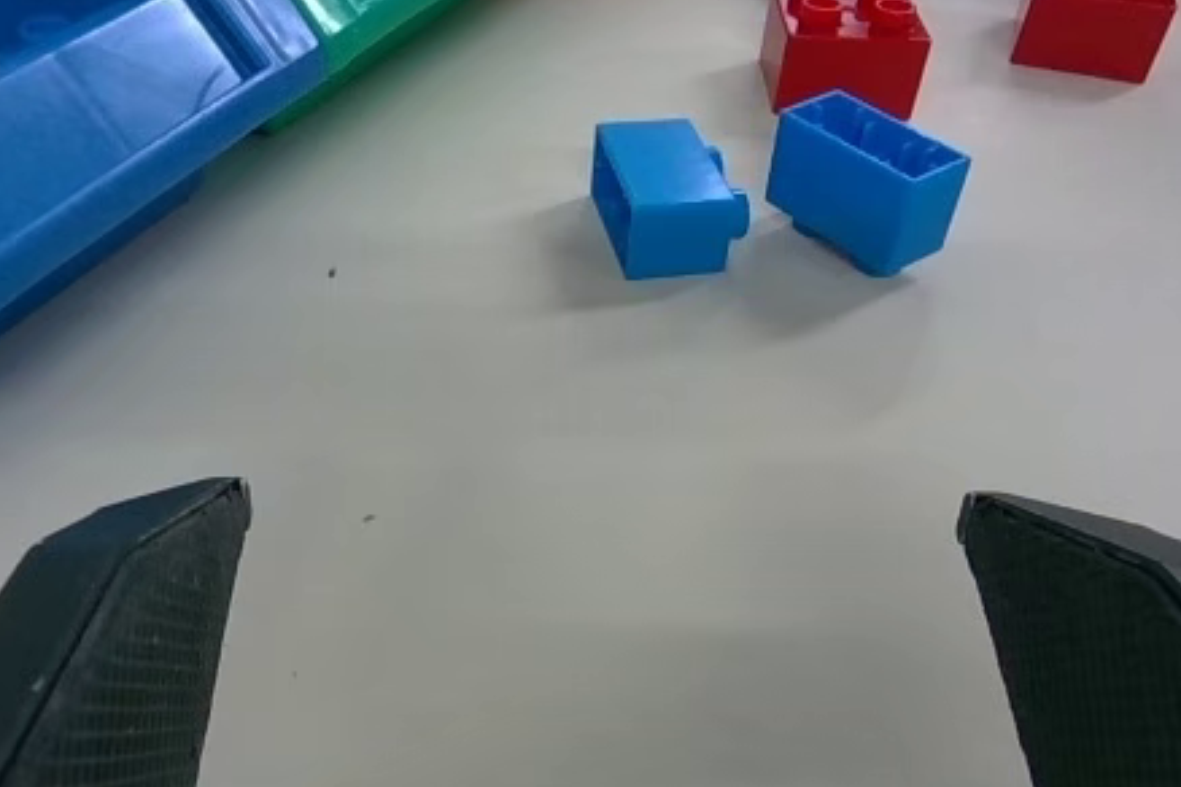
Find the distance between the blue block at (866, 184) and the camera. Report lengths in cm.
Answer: 19 centimetres
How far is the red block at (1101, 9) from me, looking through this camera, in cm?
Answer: 25 centimetres
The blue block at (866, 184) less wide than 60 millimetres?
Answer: Yes
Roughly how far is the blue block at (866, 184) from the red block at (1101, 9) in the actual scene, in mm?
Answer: 113 millimetres
